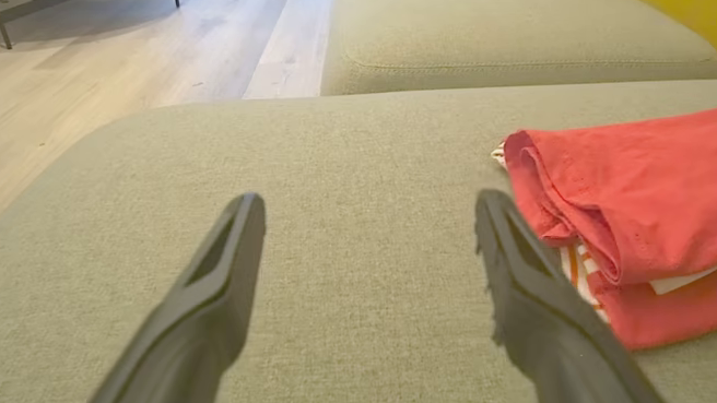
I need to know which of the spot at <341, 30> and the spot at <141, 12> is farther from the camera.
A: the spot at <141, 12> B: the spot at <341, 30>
A
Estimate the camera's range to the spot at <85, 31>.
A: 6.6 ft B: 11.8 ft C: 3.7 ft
A
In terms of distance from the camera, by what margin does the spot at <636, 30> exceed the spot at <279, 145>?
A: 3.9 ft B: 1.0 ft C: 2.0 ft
B
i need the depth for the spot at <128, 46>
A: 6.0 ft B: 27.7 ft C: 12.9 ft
A
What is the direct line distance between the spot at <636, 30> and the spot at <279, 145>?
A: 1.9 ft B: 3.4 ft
A
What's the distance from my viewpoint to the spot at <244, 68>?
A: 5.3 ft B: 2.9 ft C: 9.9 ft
A
